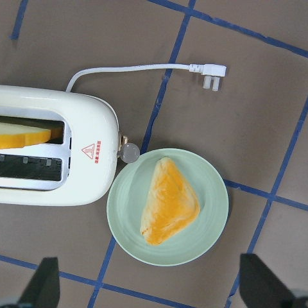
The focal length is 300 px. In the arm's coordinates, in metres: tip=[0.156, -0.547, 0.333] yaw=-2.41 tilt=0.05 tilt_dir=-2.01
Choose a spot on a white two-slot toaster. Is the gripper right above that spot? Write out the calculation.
White two-slot toaster: pixel (88, 183)
Where the gripper would land: (123, 172)
Error right in the picture: about -0.044 m
Error up in the picture: about 0.010 m (measured in the arm's xy plane; from this camera angle, the point appears below the landing spot)
Picture right, in the arm's axes = (cos(yaw), sin(yaw)) = (cos(-2.41), sin(-2.41)) = (-0.744, -0.668)
Picture up, in the arm's axes = (-sin(yaw), cos(yaw)) = (0.668, -0.744)
Move = error right * picture right + error up * picture up = -0.044 * (-0.744, -0.668) + 0.010 * (0.668, -0.744) = (0.039, 0.022) m
Goal = tip + move = (0.156, -0.547) + (0.039, 0.022) = (0.195, -0.525) m
Length of the move = sqrt(0.039^2 + 0.022^2) = 0.045 m
Lined up (within 0.02 m)? 0.045 >= 0.02, so no
